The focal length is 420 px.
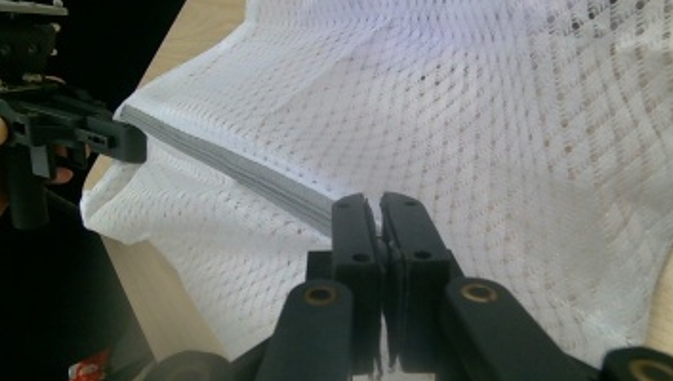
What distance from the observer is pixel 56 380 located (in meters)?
1.286

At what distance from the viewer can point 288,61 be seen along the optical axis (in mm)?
240

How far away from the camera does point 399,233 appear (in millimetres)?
85

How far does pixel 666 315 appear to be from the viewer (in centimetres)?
10.7

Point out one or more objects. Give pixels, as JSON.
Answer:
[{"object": "band", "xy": [248, 170]}]

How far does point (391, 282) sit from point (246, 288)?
12.6 cm

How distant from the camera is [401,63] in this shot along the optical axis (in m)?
0.200

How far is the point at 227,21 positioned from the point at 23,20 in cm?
16.7

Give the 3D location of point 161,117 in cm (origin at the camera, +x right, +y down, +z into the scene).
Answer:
(-10.3, -4.3, 24.4)

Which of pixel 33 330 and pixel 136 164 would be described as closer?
pixel 136 164

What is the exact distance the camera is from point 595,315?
11.7 centimetres

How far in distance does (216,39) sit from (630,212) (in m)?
0.370

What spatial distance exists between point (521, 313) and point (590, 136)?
0.095 metres

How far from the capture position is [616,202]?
4.82 inches

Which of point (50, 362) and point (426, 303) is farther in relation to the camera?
point (50, 362)

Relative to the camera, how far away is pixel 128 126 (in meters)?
0.243

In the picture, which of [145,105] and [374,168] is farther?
[145,105]

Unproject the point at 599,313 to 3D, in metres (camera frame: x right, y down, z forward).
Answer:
(0.075, 0.035, 0.117)
